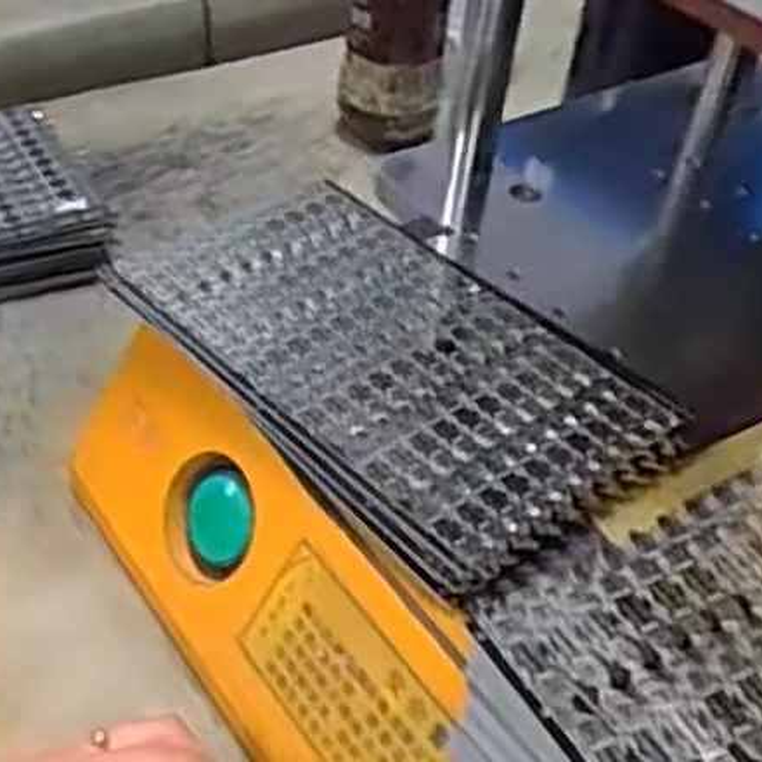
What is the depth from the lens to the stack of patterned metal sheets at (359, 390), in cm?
46.8
